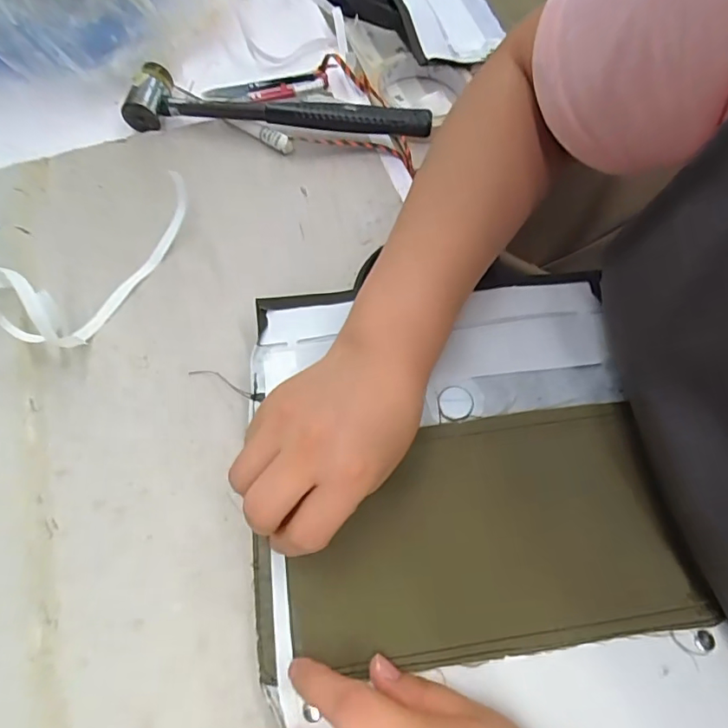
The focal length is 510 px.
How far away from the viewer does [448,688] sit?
24.6 cm

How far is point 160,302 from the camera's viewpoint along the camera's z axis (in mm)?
357

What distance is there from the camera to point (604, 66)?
0.249m

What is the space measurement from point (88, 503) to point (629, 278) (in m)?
0.326

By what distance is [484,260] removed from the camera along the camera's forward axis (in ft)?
1.023

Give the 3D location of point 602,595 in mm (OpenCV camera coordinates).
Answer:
(126, 122, 271)

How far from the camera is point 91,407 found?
0.328 meters

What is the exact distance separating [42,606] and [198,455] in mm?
110

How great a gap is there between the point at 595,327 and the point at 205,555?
0.914 ft

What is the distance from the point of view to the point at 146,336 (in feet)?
1.138

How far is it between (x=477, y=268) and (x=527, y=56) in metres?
0.121

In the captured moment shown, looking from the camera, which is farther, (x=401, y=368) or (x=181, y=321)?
(x=181, y=321)

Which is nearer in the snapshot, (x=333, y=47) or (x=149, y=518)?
(x=149, y=518)

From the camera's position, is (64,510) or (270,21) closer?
(64,510)

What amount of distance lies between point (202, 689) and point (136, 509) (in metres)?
0.101

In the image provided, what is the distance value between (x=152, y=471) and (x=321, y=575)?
119mm

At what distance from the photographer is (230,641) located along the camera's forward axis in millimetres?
269

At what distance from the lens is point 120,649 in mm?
268

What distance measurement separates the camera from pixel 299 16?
0.516m

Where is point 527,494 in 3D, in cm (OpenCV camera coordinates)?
(9.4, 7.5, 29.5)

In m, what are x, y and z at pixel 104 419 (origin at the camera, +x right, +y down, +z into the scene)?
(-0.164, 0.035, 0.325)

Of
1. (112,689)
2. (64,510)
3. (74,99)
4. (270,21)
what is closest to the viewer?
(112,689)

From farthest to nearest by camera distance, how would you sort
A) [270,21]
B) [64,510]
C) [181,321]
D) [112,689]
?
[270,21] > [181,321] > [64,510] > [112,689]
